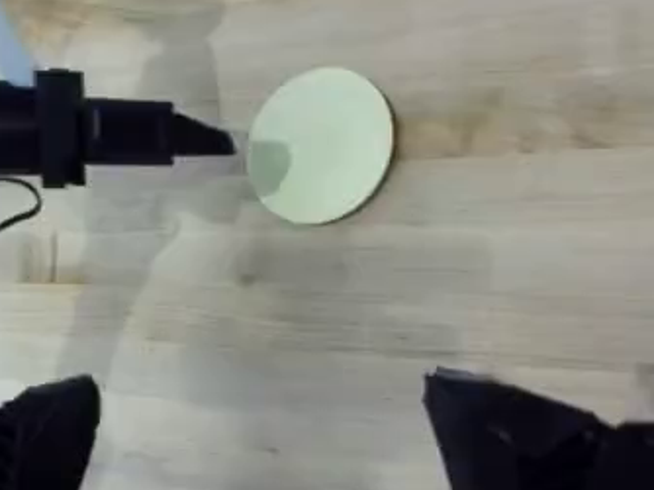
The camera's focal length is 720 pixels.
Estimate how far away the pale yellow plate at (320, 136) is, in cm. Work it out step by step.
Actual span ~ 11.4 cm
Edges: (320, 69), (320, 222)
Span in pixels = 222 - 69 = 153 px
Depth = focal length * actual span / span in pixels = 720 * 11.4 / 153 = 53.6 cm
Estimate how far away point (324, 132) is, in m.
0.524
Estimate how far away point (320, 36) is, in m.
0.536
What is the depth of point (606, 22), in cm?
44.4
